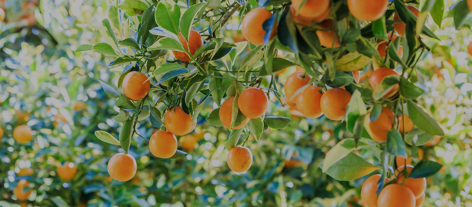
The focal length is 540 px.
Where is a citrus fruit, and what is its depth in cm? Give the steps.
Location: (335, 103)
Opposite edges: (328, 118), (341, 88)
Size in pixels = √((341 − 328)² + (118 − 88)²) = 33 px
True size ≈ 5.6 cm
Depth = focal length × true size ÷ size in pixels = 540 × 5.6 ÷ 33 = 91.6 cm
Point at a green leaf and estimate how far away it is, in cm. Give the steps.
Location: (350, 168)
Opposite edges: (323, 171), (378, 166)
Size in pixels = √((378 − 323)² + (171 − 166)²) = 55 px
True size ≈ 10.3 cm
Depth = focal length × true size ÷ size in pixels = 540 × 10.3 ÷ 55 = 101.1 cm
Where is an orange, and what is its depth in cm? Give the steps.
Location: (309, 19)
Opposite edges: (291, 17), (329, 15)
Size in pixels = √((329 − 291)² + (17 − 15)²) = 38 px
True size ≈ 5.8 cm
Depth = focal length × true size ÷ size in pixels = 540 × 5.8 ÷ 38 = 82.4 cm
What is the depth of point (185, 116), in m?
1.156
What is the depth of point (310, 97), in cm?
99.8
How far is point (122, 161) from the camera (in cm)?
118.3
